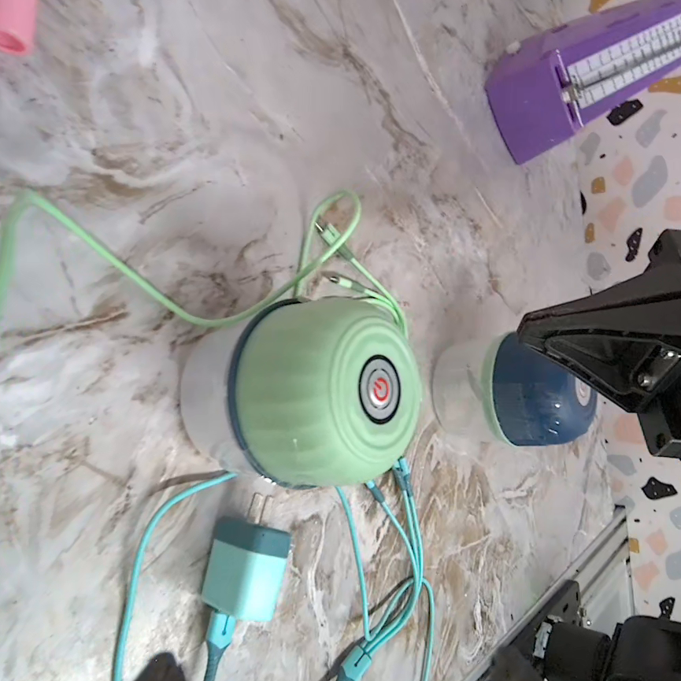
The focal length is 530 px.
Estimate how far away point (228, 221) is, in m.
0.32
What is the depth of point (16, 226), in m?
0.24
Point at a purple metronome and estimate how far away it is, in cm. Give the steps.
Position in the image: (580, 67)
Edges: (589, 16), (632, 94)
Apparent size = √((632 - 589)² + (94 - 16)²) = 89 px
Real size ≈ 8.2 cm
Distance from the camera = focal length · real size / apparent size = 530 · 8.2 / 89 = 48.8 cm
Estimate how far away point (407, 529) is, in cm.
42.9
